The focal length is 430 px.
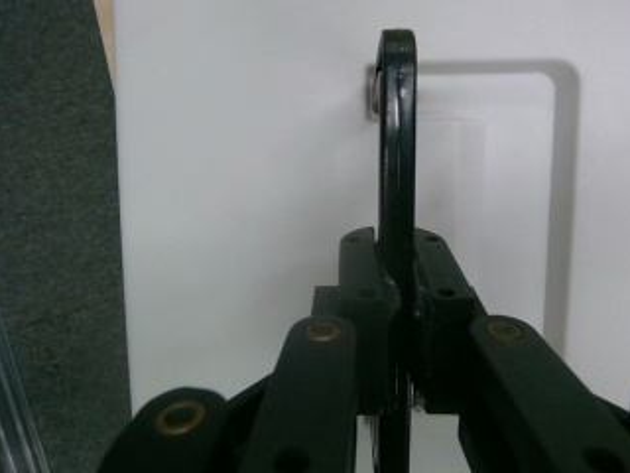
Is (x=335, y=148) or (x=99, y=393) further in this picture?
(x=99, y=393)

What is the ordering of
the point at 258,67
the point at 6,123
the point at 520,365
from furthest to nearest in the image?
the point at 6,123, the point at 258,67, the point at 520,365

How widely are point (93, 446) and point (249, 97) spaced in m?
1.170

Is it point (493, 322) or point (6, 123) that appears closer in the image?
point (493, 322)

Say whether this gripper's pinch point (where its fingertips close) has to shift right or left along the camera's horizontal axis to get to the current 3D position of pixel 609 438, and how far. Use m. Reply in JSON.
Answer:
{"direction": "right", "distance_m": 0.017}

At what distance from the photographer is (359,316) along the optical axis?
79mm

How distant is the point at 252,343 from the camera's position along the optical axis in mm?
185

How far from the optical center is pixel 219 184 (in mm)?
175

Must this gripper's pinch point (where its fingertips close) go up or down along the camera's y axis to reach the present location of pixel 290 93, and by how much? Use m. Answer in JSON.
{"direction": "up", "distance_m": 0.064}

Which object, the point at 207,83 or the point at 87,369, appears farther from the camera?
the point at 87,369

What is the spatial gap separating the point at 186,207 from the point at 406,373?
0.120 m

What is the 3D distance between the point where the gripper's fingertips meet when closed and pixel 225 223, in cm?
8.6

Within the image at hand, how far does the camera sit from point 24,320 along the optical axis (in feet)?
3.336

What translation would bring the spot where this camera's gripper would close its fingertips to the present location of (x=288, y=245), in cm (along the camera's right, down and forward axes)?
(-2.9, -0.4, 6.8)

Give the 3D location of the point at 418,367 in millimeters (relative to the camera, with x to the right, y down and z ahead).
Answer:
(21, 26, 83)

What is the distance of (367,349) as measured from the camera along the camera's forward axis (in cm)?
8.0

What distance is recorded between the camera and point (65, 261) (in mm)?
998

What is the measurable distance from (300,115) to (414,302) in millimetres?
108

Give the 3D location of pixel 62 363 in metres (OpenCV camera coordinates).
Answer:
(-0.583, 0.294, 1.032)

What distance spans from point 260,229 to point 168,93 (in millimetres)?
63

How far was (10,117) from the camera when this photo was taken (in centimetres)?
95.5

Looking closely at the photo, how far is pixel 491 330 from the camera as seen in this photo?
72 mm

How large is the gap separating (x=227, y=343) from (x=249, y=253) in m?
0.040

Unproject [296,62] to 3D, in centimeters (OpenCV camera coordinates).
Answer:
(-0.7, -6.9, 16.9)

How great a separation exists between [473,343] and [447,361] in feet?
0.033

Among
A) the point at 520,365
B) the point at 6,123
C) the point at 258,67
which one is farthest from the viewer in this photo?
the point at 6,123

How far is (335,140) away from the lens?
6.87 inches
